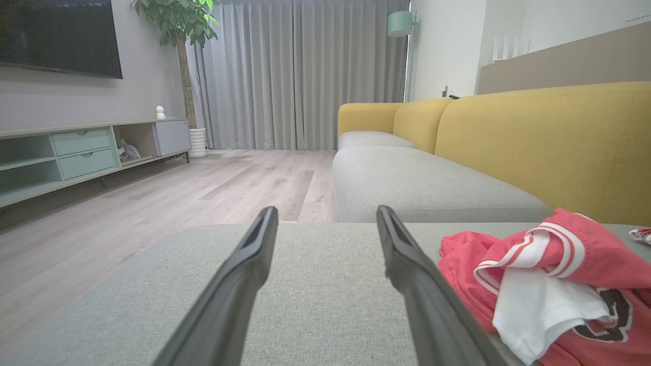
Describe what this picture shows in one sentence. A living room seen from above a grey cushioned seat, with two dark gripper fingers in front, a crumpled red and white garment on the right, a sofa with yellow backrests, and grey curtains at the back.
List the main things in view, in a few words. Sofa, red and white garment, curtains, potted plant, TV, TV cabinet, lamp, gripper fingers
Depth to the point at x=550, y=285, please. I need it in meters. 0.203 m
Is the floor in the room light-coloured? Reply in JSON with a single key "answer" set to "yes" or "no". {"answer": "yes"}
